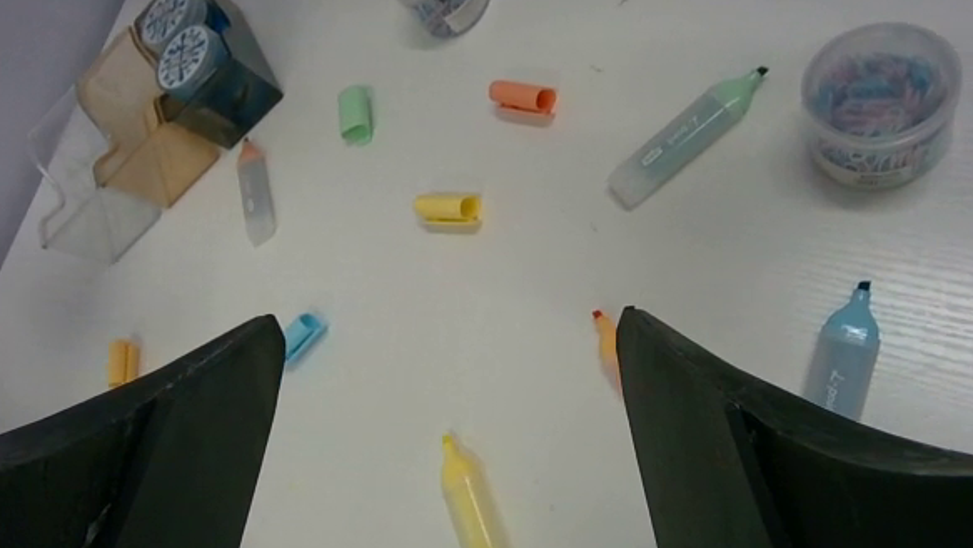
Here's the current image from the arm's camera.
**Question:** For someone standing behind the camera and facing the same way, is the orange eraser at pixel (523, 97) to their right or left of the green eraser at pixel (356, 101)?
**Answer:** Right

**Question:** To keep the orange eraser at pixel (523, 97) from colliding with the green eraser at pixel (356, 101), which sideways direction in the image should it not be moved, left or right?
**Answer:** Left

**Question:** If a level laser beam moves downward across the image from its top, which of the blue cap at pixel (307, 328) or the orange eraser at pixel (523, 97) does it cross first?
**Answer:** The orange eraser

**Question:** After rotating the image 180 degrees, would the blue cap at pixel (307, 328) be shown higher than the green eraser at pixel (356, 101)?
**Answer:** Yes

